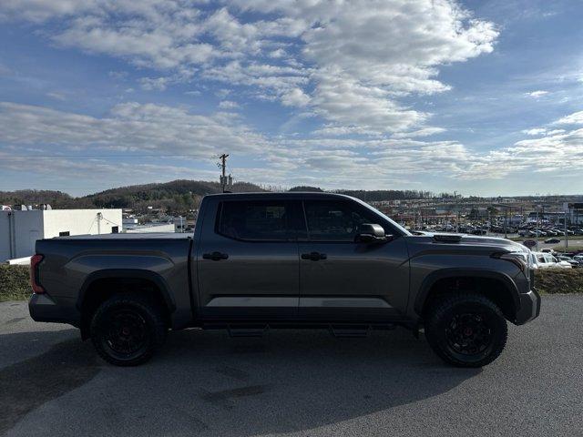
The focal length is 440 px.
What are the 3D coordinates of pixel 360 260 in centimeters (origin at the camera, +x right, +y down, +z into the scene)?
(70, 43, 452)

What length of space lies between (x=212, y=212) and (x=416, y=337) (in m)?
2.64

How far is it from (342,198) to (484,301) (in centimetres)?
179

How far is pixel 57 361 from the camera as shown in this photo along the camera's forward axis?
4.81 metres

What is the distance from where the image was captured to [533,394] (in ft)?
12.7

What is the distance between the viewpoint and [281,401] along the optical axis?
149 inches

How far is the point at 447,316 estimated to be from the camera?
14.6ft

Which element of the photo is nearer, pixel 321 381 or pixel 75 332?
pixel 321 381

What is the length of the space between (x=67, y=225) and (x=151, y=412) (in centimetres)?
4458

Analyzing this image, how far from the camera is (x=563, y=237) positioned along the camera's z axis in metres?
73.0

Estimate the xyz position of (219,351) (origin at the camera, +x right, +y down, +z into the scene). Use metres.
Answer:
(-0.84, 1.55, 5.13)

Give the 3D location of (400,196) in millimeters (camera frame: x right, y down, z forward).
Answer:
(7219, -1480, 29219)

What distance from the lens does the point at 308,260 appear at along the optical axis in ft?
14.9

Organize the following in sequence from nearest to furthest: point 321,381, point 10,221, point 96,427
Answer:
point 96,427 < point 321,381 < point 10,221

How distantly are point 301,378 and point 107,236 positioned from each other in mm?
2825

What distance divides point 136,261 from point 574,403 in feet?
13.9

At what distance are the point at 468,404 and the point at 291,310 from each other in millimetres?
1841

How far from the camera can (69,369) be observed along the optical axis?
15.1 feet

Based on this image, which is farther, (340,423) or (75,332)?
(75,332)

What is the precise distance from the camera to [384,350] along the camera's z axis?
5.09 metres

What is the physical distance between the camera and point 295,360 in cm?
479

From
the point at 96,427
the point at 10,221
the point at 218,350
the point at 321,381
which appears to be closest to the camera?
the point at 96,427

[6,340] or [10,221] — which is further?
[10,221]
